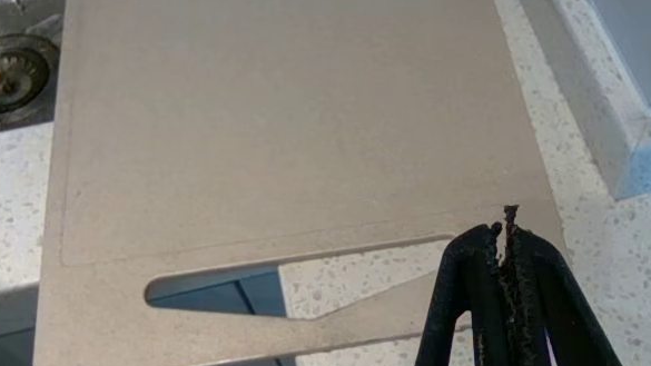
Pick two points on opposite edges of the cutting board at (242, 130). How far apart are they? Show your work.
True size ≈ 25.2 cm
Opposite edges: (55, 130), (531, 130)
Size in pixels = 531 - 55 = 476 px
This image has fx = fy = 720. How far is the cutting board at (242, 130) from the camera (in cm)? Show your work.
Distance = focal length * true size / size in pixels = 720 * 25.2 / 476 = 38.1 cm
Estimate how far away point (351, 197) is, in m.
0.357
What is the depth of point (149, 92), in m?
0.391
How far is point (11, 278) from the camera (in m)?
0.346
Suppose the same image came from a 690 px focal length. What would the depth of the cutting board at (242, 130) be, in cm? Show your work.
Distance = focal length * true size / size in pixels = 690 * 25.2 / 476 = 36.5 cm
